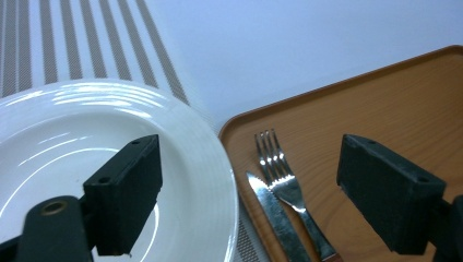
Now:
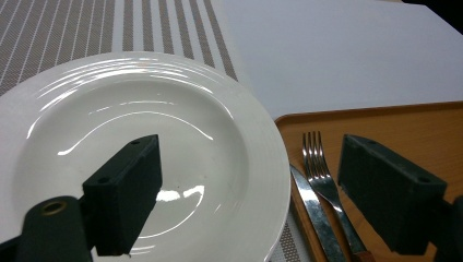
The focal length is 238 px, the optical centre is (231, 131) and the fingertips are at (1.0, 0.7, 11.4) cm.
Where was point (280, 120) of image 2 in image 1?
[228, 124]
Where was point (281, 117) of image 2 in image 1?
[229, 120]
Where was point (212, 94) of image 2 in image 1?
[146, 116]
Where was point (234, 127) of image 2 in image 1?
[172, 148]
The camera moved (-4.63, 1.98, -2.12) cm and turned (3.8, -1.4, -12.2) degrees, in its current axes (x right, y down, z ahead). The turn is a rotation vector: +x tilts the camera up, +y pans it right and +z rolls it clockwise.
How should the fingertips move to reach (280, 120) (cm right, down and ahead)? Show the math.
Match in image 1: (228, 124)
Lens distortion: small
Corrected for the turn = (228, 124) rotated by (-3.8, 1.4, 12.2) degrees = (234, 140)
Disparity in x = 234 - 280 = -46 px
Pixels from centre = 234 - 231 = 3 px
Depth = (focal length * move right - pixels from centre * move ahead) / disparity = (238 * (-4.63) - 3 * (-2.12)) / (-46) = (-1101.94 - (-6.36)) / (-46) = -1095.58 / (-46) = 23.8 cm
Right of the camera = (x - centre x) * depth / focal length = (280 - 231) * 23.8 / 238 = 4.9 cm
Down from the camera = (y - centre y) * depth / focal length = (120 - 131) * 23.8 / 238 = -1.1 cm
Offset = (right, down, depth) - fingertips = (4.9, -1.1, 23.8) - (1.0, 0.7, 11.4) = (3.9, -1.8, 12.4) cm
Between the fingers? no
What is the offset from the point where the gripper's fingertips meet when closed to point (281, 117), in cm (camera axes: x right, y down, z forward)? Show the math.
Match in image 1: (229, 120)
Lens distortion: small
Corrected for the turn = (229, 120) rotated by (-3.8, 1.4, 12.2) degrees = (235, 136)
Disparity in x = 235 - 281 = -46 px
Pixels from centre = 235 - 231 = 4 px
Depth = (focal length * move right - pixels from centre * move ahead) / disparity = (238 * (-4.63) - 4 * (-2.12)) / (-46) = (-1101.94 - (-8.48)) / (-46) = -1093.46 / (-46) = 23.8 cm
Right of the camera = (x - centre x) * depth / focal length = (281 - 231) * 23.8 / 238 = 5.0 cm
Down from the camera = (y - centre y) * depth / focal length = (117 - 131) * 23.8 / 238 = -1.4 cm
Offset = (right, down, depth) - fingertips = (5.0, -1.4, 23.8) - (1.0, 0.7, 11.4) = (4.0, -2.1, 12.4) cm
Between the fingers? no
